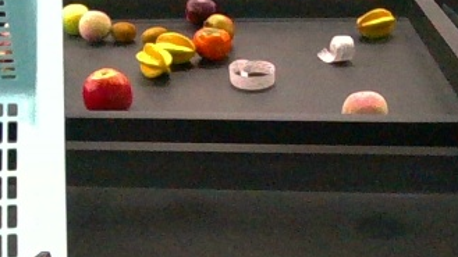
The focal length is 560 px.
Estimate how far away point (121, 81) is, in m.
1.061
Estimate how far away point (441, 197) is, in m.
0.821
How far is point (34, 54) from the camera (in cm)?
46.8
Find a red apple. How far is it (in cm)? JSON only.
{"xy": [106, 86], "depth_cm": 104.1}
